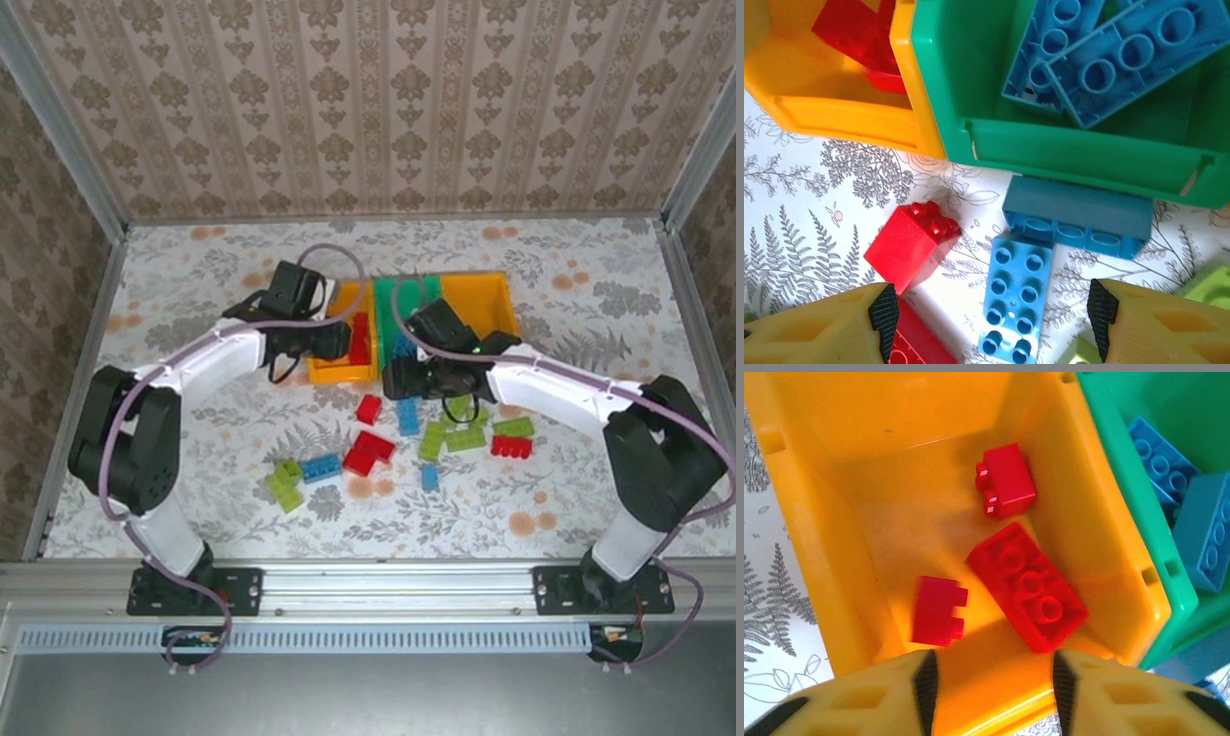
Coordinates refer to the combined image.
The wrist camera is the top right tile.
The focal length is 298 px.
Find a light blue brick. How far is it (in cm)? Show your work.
Location: (1016, 303)
Opposite edges: (984, 295), (1044, 303)
Size in the image = sqrt((1044 - 984)^2 + (303 - 295)^2) = 61 px
Real size: about 3.1 cm
Depth = focal length * real size / size in the image = 298 * 3.1 / 61 = 15.1 cm
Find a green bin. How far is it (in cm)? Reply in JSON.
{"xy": [971, 83], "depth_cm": 13.2}
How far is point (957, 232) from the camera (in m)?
0.18
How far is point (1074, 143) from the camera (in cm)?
12.1
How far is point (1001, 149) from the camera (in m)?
0.14
